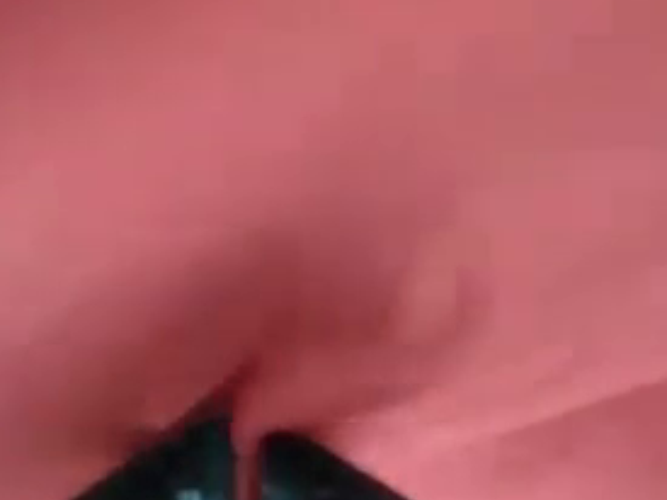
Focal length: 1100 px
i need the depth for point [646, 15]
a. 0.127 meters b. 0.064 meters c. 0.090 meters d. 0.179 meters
a
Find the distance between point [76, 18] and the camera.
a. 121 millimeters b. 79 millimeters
a
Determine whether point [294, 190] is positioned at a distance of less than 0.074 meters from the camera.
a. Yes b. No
b
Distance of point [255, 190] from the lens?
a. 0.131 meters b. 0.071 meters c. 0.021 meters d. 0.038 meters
a
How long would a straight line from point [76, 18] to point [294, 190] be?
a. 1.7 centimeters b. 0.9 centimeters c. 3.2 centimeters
c
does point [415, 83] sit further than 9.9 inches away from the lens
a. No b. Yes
a
